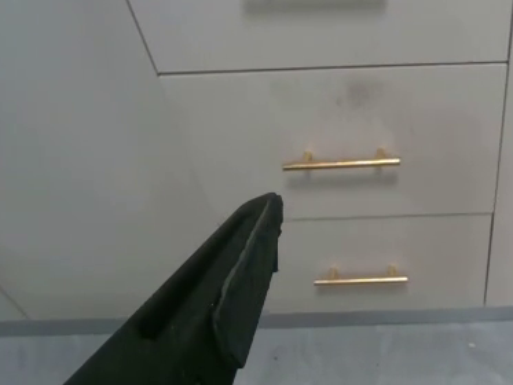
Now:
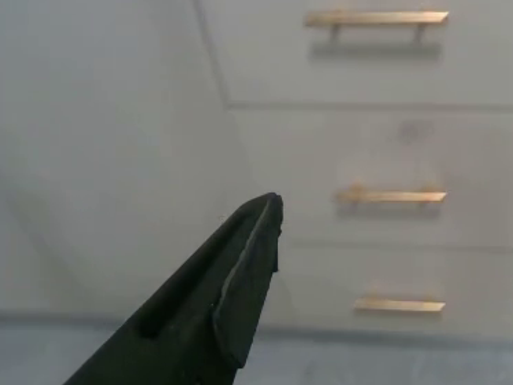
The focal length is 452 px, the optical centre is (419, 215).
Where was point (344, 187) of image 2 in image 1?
[294, 158]
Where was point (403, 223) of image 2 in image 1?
[360, 193]
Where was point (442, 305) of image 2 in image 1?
[406, 279]
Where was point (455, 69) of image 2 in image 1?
[402, 22]
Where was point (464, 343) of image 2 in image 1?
[432, 316]
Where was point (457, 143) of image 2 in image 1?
[409, 103]
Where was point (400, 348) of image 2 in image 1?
[368, 327]
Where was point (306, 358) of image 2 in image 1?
[270, 344]
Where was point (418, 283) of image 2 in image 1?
[381, 256]
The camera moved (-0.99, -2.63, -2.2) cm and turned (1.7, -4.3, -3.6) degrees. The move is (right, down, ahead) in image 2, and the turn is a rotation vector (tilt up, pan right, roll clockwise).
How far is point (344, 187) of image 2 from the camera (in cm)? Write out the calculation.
In image 1: (294, 158)
Lens distortion: small
Corrected for the turn = (294, 158) rotated by (-1.7, 4.3, 3.6) degrees = (333, 166)
Disparity in y = 166 − 187 = -21 px
Pixels from centre = 166 − 215 = -49 px
Depth = (focal length × move down − pixels from centre × move ahead) ÷ disparity = (452 × (-2.63) − (-49) × (-2.2)) ÷ (-21) = (-1188.76 − 107.8) ÷ (-21) = -1296.56 ÷ (-21) = 61.7 cm
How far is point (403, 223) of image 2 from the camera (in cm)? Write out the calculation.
In image 1: (360, 193)
Lens distortion: small
Corrected for the turn = (360, 193) rotated by (-1.7, 4.3, 3.6) degrees = (395, 204)
Disparity in y = 204 − 223 = -19 px
Pixels from centre = 204 − 215 = -11 px
Depth = (focal length × move down − pixels from centre × move ahead) ÷ disparity = (452 × (-2.63) − (-11) × (-2.2)) ÷ (-19) = (-1188.76 − 24.2) ÷ (-19) = -1212.96 ÷ (-19) = 63.8 cm
